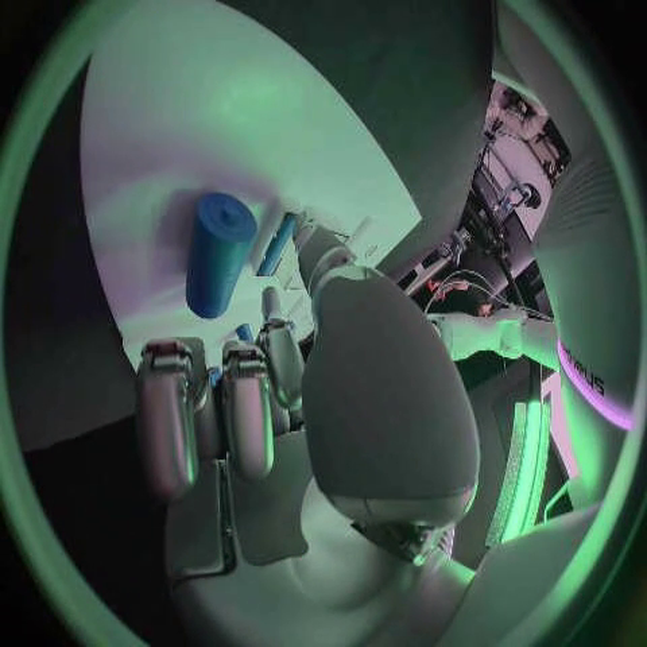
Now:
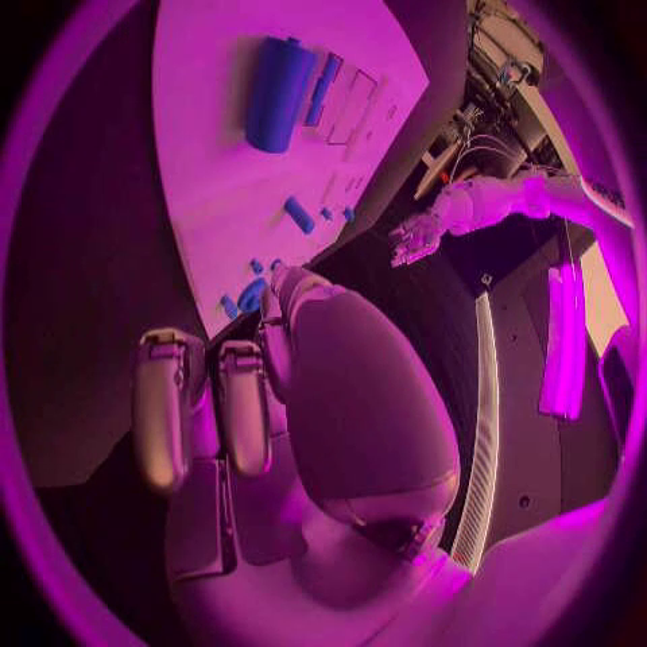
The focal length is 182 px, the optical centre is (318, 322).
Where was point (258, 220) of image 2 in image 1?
[209, 337]
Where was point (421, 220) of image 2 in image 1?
hidden
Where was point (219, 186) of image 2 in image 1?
[167, 316]
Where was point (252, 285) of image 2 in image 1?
hidden
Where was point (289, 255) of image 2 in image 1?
hidden
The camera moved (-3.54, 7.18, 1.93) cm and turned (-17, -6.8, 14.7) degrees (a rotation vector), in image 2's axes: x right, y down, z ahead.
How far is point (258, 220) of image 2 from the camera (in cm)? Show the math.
Same point in image 1: (209, 337)
Lens distortion: too large to triangulate
Depth by eye ≈ 17.5 cm
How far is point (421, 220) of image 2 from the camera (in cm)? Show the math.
Same point in image 1: hidden, so can't triangulate
Depth by eye ≈ 39.5 cm
